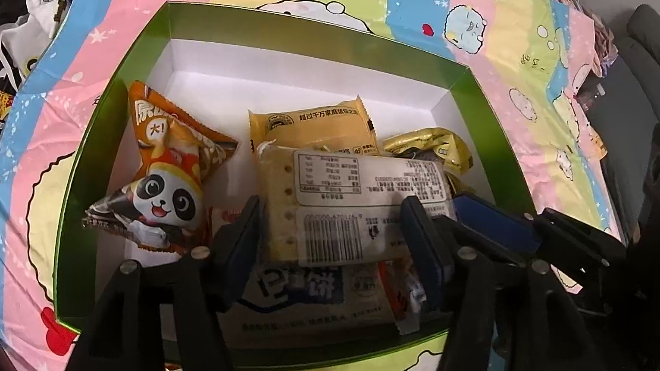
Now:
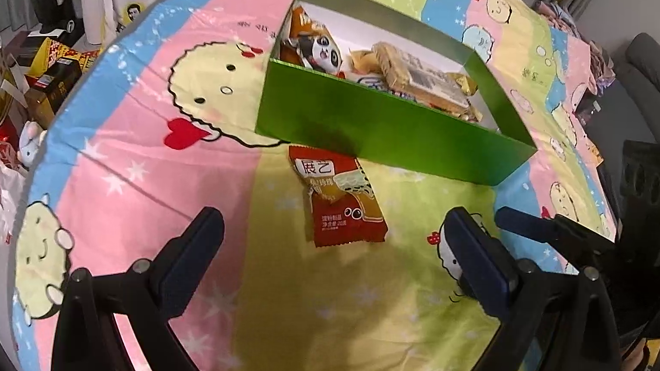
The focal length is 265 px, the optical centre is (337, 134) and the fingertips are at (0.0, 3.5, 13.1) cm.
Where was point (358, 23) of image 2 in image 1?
[269, 54]
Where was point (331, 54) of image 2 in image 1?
[174, 202]
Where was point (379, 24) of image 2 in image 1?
[304, 51]
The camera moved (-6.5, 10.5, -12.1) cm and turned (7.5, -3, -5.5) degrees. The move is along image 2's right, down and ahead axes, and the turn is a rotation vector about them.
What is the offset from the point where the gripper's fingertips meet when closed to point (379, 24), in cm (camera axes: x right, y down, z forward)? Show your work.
In image 1: (304, 51)
Lens distortion: too large to triangulate
Estimated depth ≈ 32.3 cm
Right of the camera ≈ 5.4 cm
Down from the camera ≈ -14.4 cm
From the fingertips = (right, down, depth) − fingertips = (5.4, -14.4, 32.3) − (0.0, 3.5, 13.1) = (5.4, -17.9, 19.2) cm
Would closing now pinch that exact spot? no
